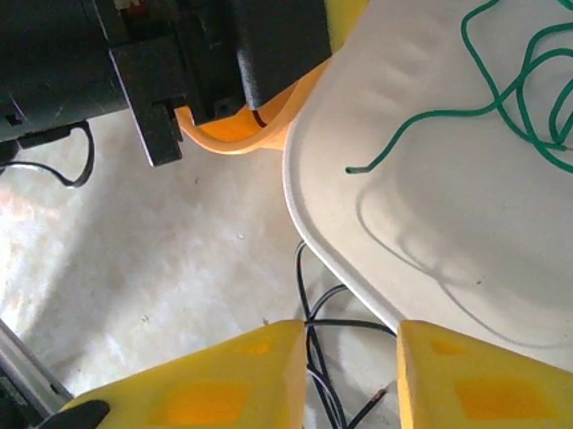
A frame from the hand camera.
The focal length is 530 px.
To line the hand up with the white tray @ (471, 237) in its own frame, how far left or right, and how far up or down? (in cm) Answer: You'd move 5.9 centimeters to the right and 7.5 centimeters down.
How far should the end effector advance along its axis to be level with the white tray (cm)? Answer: It's 13.9 centimeters.
